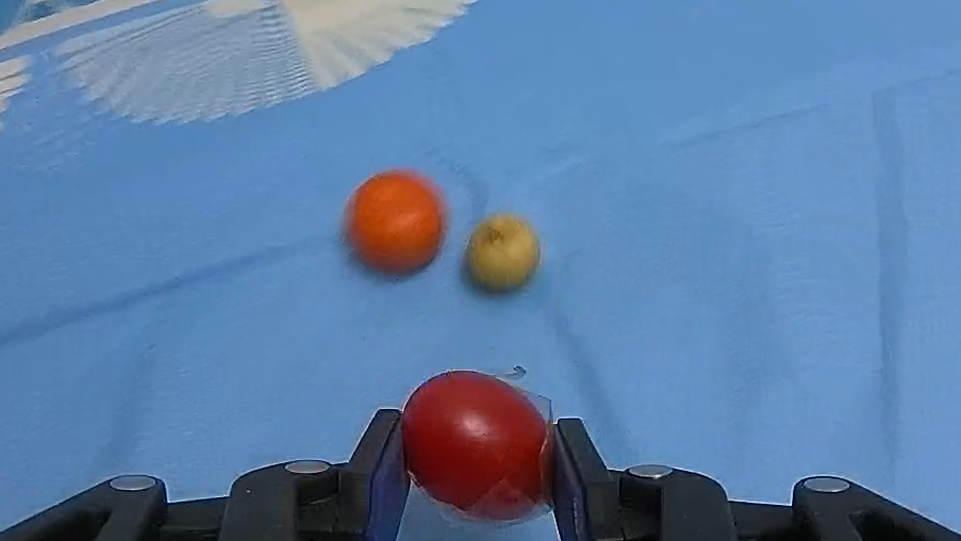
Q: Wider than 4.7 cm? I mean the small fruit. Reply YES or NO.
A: NO
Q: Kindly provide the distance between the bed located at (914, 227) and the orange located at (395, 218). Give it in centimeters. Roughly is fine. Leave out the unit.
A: 19
